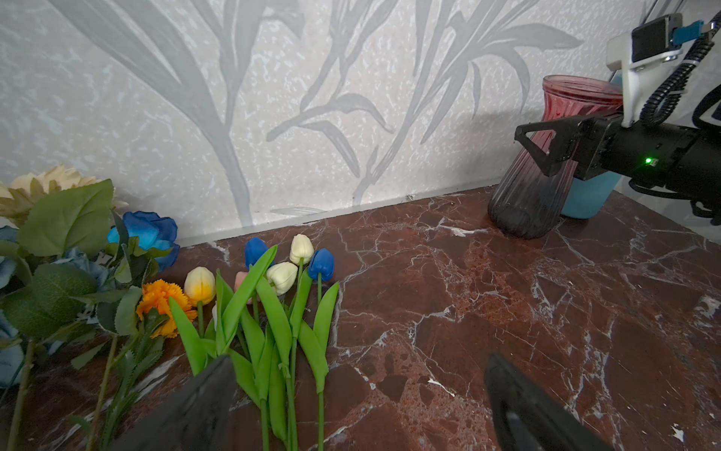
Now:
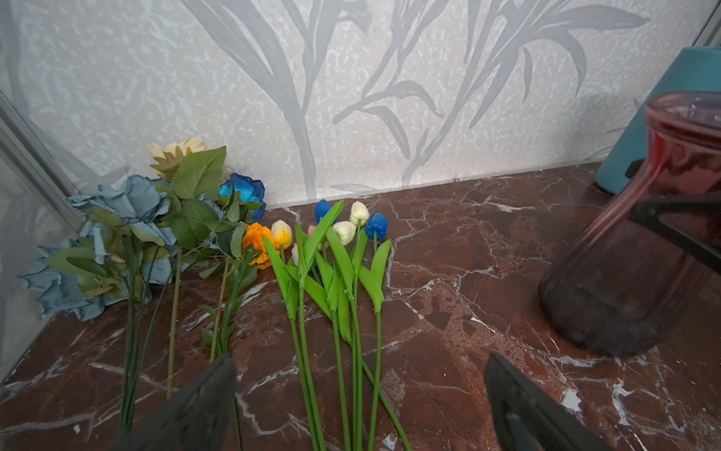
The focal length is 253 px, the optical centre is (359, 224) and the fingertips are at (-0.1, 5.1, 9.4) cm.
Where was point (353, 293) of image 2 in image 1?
[290, 366]
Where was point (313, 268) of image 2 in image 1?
[239, 335]
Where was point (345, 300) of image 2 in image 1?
[279, 379]
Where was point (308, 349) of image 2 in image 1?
out of view
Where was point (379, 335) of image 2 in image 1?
[321, 422]
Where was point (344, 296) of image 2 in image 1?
[277, 373]
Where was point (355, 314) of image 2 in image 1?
[291, 396]
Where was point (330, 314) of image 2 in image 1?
[259, 403]
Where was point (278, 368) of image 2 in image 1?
out of view
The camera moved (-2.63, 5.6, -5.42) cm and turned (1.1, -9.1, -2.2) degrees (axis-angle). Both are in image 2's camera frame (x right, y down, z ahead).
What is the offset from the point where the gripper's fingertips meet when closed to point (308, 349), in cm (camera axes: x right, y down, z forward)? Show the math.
Match in image 1: out of view, so can't triangulate
Depth by eye ≈ 27.9 cm
Right of the camera ≈ -5.7 cm
Down from the camera ≈ 12.9 cm
From the fingertips = (right, down, depth) − fingertips = (-5.7, 12.9, 27.9) − (-0.1, 5.1, 9.4) = (-5.6, 7.8, 18.5) cm
Would the fingertips close on that exact spot? no
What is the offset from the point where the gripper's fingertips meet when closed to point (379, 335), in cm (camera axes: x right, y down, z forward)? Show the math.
Match in image 1: (321, 422)
Lens distortion: small
Without the rotation = (321, 422) rotated by (-1.1, 9.1, 2.2) degrees = (354, 426)
Disparity in y = 426 − 335 = 91 px
Pixels from centre = 426 − 224 = 202 px
Depth = (focal length × move down − pixels from centre × move ahead) ÷ disparity = (253 × 5.6 − 202 × (-5.42)) ÷ 91 = (1416.8 − (-1094.84)) ÷ 91 = 2511.64 ÷ 91 = 27.6 cm
Right of the camera ≈ 2.2 cm
Down from the camera ≈ 11.4 cm
From the fingertips = (right, down, depth) − fingertips = (2.2, 11.4, 27.6) − (-0.1, 5.1, 9.4) = (2.3, 6.3, 18.2) cm
Would the fingertips close on that exact spot? no
